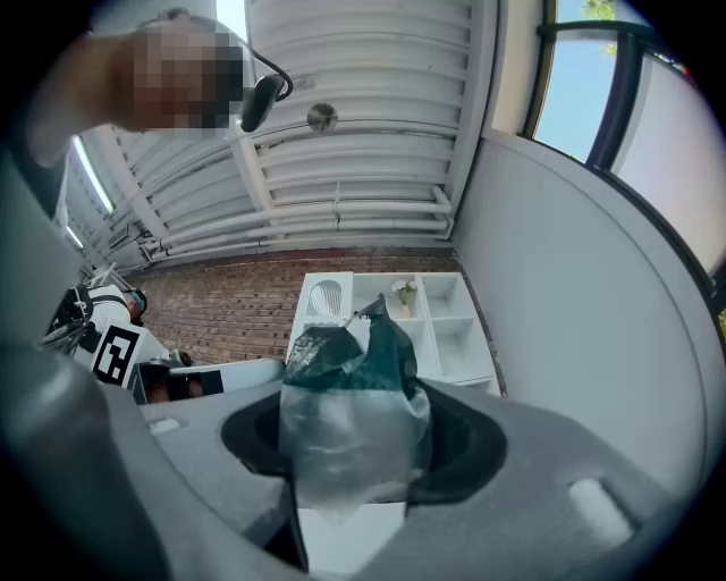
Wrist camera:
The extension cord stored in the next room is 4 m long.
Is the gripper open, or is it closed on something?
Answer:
It looks closed around a crumpled plastic bag.
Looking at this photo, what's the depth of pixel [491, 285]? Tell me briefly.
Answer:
Pixel [491, 285] lies at roughly 1.147 metres from the camera.
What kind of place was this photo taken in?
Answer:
It is an indoor space with a brick surface, white walls and a white ribbed ceiling.
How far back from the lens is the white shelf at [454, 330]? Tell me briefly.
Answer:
The white shelf at [454, 330] sits 0.997 metres from the camera.
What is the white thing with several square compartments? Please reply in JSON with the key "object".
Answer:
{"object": "shelf unit"}
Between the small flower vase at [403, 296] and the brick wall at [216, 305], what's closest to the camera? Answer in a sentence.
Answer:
Between the brick wall at [216, 305] and the small flower vase at [403, 296], the nearer to the camera turns out to be the small flower vase.
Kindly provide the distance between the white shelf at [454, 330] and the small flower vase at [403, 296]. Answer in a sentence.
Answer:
The estimated distance from the small flower vase at [403, 296] to the white shelf at [454, 330] is 0.398 metres.
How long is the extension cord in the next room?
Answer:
4 m
